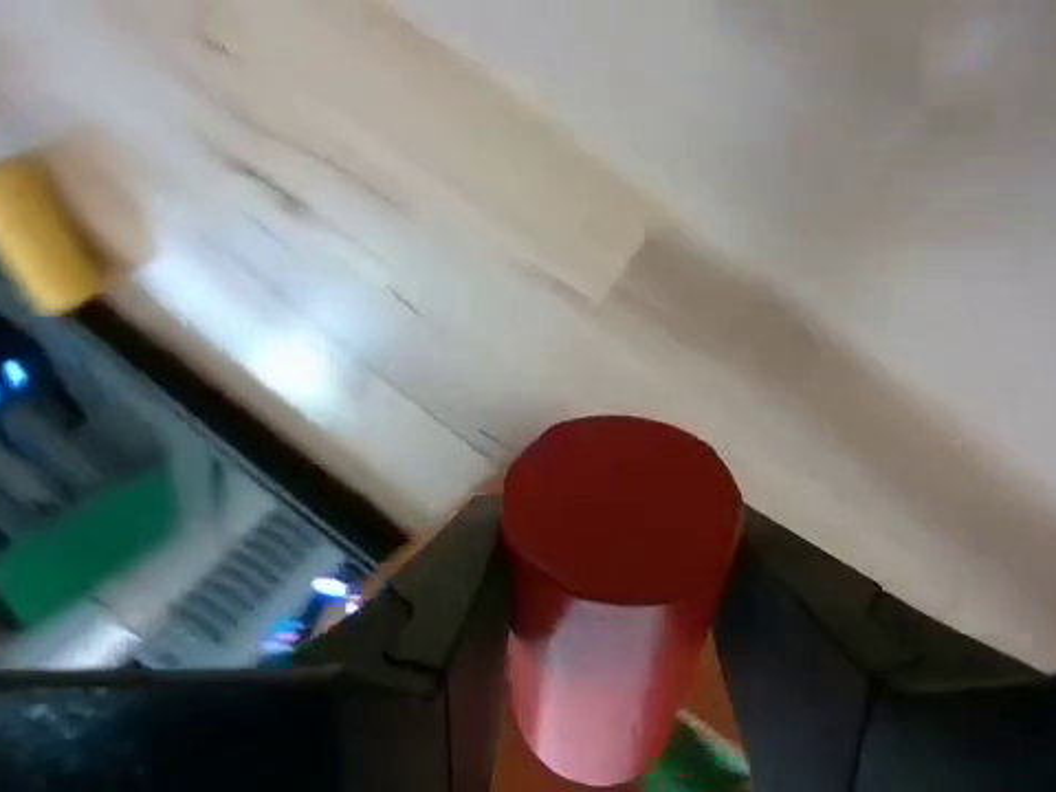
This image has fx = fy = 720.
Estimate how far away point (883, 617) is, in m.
0.066
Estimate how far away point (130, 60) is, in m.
0.228
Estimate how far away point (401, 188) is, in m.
0.203
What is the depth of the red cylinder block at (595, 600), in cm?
8.4
